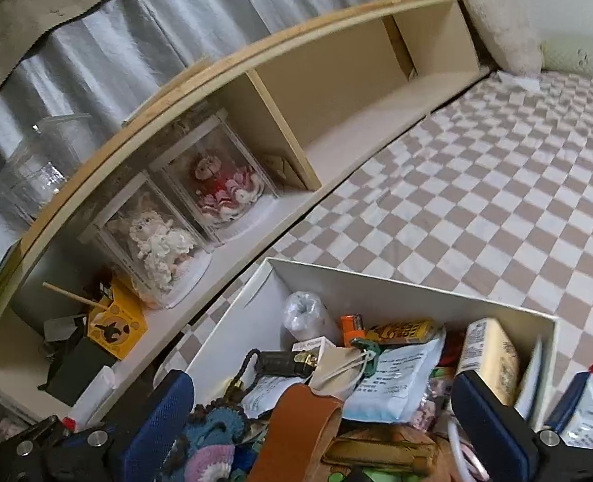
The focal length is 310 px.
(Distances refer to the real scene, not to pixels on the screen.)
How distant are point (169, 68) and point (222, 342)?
0.67m

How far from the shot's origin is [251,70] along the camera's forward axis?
42.4 cm

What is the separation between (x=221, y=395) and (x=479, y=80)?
0.99 m

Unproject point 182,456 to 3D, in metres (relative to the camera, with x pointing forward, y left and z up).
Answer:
(0.172, 0.089, -0.153)

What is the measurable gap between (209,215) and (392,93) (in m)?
0.67

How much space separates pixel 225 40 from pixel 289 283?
0.68 m

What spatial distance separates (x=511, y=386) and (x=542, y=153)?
467mm

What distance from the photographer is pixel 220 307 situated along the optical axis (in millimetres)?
464

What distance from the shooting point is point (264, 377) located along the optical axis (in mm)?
279

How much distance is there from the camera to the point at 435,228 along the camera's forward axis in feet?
1.29

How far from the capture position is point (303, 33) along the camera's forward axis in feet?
1.44

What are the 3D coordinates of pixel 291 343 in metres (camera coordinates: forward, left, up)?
(0.339, 0.007, -0.118)

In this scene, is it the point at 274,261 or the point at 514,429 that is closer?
the point at 514,429

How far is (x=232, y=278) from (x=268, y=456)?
35.2 cm

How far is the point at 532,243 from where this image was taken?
304 mm

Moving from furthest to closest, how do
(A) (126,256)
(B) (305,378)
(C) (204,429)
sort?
(A) (126,256) → (B) (305,378) → (C) (204,429)

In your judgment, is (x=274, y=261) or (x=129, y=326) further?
(x=129, y=326)

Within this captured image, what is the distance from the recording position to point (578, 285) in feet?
0.77

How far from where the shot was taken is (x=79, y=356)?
17.21 inches

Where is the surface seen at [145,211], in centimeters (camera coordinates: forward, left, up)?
(50.4, 27.2, 6.1)

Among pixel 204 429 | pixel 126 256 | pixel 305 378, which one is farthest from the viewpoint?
pixel 126 256

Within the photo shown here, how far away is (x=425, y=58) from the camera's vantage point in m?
0.83

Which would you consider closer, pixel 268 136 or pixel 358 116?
pixel 268 136
